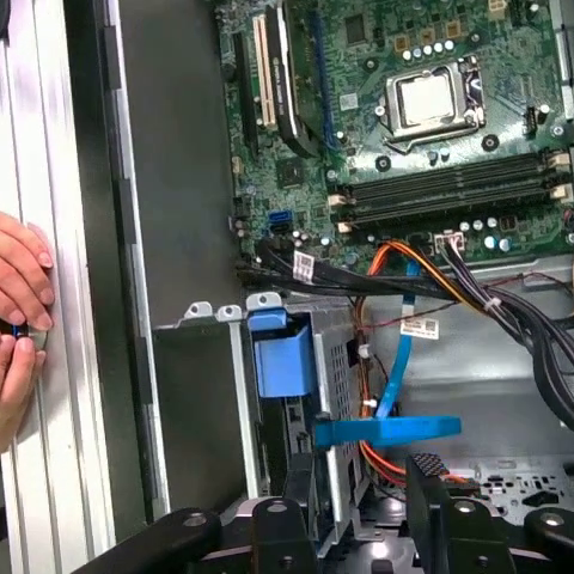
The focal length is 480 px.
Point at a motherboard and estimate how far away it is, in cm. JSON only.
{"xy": [408, 120], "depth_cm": 33.8}
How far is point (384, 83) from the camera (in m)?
0.347
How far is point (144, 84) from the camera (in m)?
0.253
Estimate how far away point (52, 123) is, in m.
0.455
